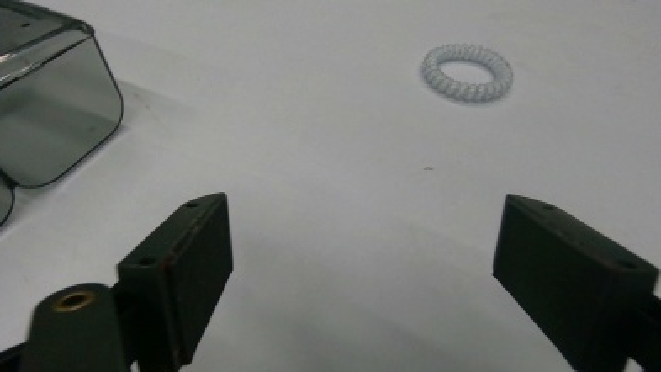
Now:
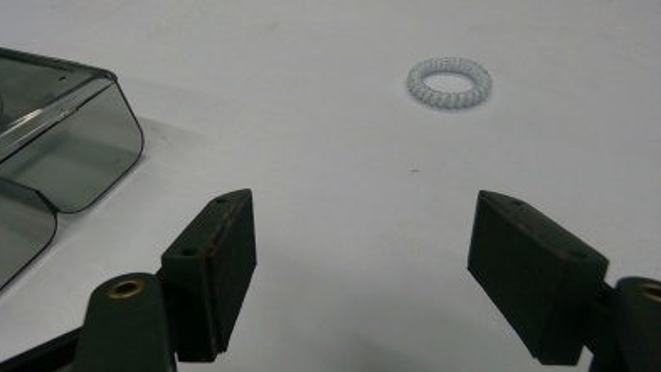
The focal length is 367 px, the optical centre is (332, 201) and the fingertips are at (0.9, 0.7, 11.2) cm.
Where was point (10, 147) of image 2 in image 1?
out of view
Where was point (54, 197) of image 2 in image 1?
[12, 168]
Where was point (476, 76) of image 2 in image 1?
[497, 68]
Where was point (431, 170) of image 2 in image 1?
[447, 168]
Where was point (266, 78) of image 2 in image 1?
[267, 49]
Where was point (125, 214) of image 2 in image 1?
[97, 193]
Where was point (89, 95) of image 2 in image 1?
[60, 48]
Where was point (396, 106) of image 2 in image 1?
[409, 94]
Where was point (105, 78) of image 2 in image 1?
[79, 30]
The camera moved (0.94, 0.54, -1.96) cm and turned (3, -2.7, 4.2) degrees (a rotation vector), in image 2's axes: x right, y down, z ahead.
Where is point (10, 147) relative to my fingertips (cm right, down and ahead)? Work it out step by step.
In image 1: out of view, so can't triangulate
Depth by eye ≈ 15.2 cm
Right of the camera ≈ -13.5 cm
Down from the camera ≈ -2.3 cm
Offset = (right, down, depth) - fingertips = (-13.5, -2.3, 15.2) - (0.9, 0.7, 11.2) = (-14.4, -3.0, 4.0) cm
Between the fingers? no
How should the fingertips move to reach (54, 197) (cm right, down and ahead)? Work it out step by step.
In image 1: (12, 168)
Lens distortion: small
Corrected for the turn = (12, 168) rotated by (-3, 2.7, -4.2) degrees = (41, 210)
Parallax in x = 41 - 54 = -13 px
Pixels from centre = 41 - 332 = -291 px
Depth = (focal length * move right - pixels from centre * move ahead) / parallax = (367 * 0.94 - (-291) * (-1.96)) / (-13) = (344.98 - 570.36) / (-13) = -225.38 / (-13) = 17.3 cm
Right of the camera = (x - centre x) * depth / focal length = (54 - 332) * 17.3 / 367 = -13.1 cm
Down from the camera = (y - centre y) * depth / focal length = (197 - 201) * 17.3 / 367 = -0.2 cm
Offset = (right, down, depth) - fingertips = (-13.1, -0.2, 17.3) - (0.9, 0.7, 11.2) = (-14.0, -0.9, 6.1) cm
Between the fingers? no
